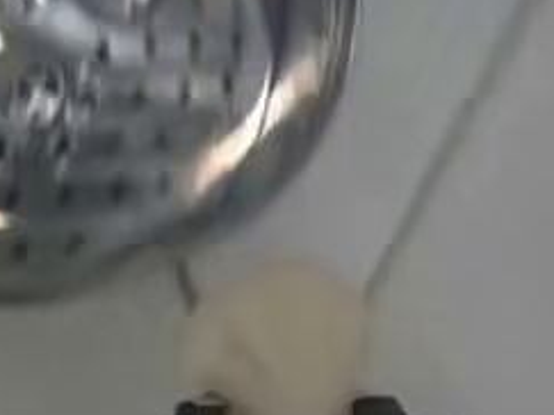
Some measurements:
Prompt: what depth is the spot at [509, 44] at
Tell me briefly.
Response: The depth of the spot at [509, 44] is 59.3 cm.

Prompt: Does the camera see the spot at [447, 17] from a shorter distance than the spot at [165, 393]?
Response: No

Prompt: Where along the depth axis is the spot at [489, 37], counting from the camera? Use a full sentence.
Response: In this image, the depth of the spot at [489, 37] is roughly 62.8 cm.

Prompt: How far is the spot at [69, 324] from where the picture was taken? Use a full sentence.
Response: Relative to the camera, the spot at [69, 324] sits at a depth of 46.1 cm.

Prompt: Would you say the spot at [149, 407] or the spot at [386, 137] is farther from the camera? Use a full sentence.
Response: Comparing the spot at [386, 137] and the spot at [149, 407], the more distant object is the spot at [386, 137].

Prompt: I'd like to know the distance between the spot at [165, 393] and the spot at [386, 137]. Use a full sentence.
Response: The 3D distance between the spot at [165, 393] and the spot at [386, 137] comes to 26.5 cm.

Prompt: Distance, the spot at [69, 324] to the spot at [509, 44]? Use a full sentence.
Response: The 3D distance between the spot at [69, 324] and the spot at [509, 44] comes to 39.0 cm.

